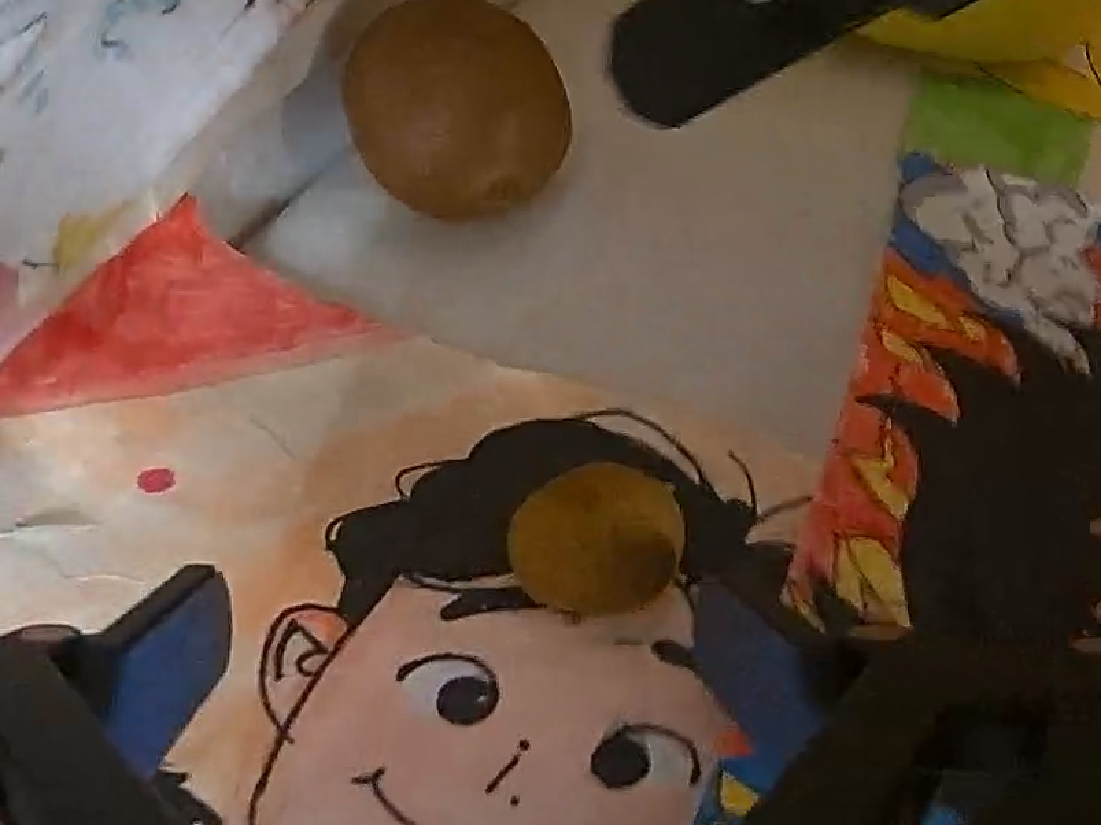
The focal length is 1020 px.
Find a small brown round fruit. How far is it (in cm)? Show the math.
Position in the image: (597, 535)
Opposite edges: (508, 555), (684, 524)
Apparent size = sqrt((684 - 508)**2 + (555 - 524)**2) = 179 px
Actual size ~ 3.0 cm
Depth = focal length * actual size / apparent size = 1020 * 3.0 / 179 = 17.1 cm
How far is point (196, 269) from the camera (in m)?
0.225
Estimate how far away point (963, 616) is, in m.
0.166
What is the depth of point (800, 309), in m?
0.226
